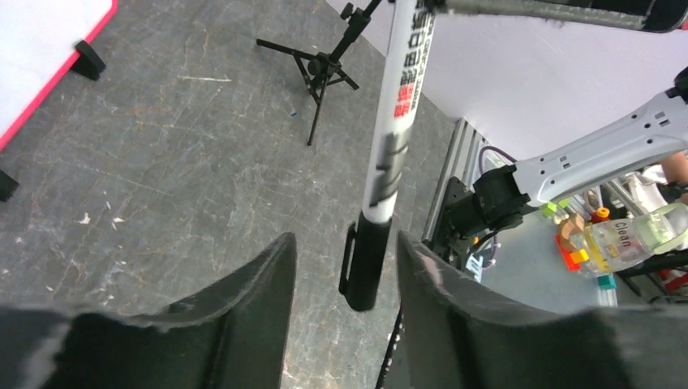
In camera coordinates, the spot at 446,211 has a depth of 60 centimetres.
The camera depth at the spot at 126,313 is 30 centimetres.
The spot at 296,348 is at a depth of 37 centimetres.
The spot at 389,305 has a depth from the camera of 47 centimetres.
Seen from the camera, the spot at 403,16 lies at a depth of 8 centimetres.
The picture puts the spot at 385,37 at a depth of 73 centimetres.
The spot at 145,349 is at a depth of 5 centimetres.
